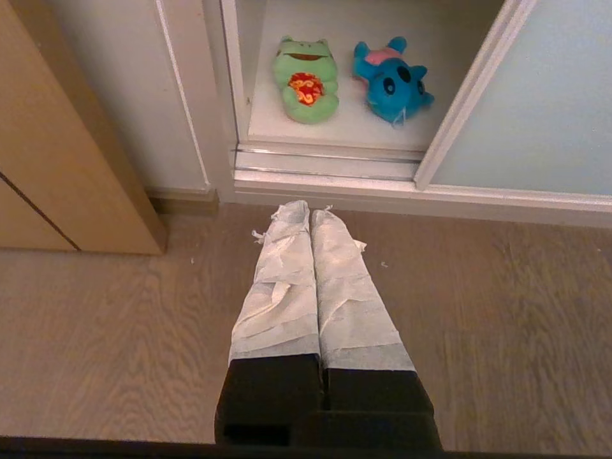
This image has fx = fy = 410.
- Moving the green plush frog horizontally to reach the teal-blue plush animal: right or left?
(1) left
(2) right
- 2
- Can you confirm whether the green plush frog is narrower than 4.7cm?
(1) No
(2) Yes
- 1
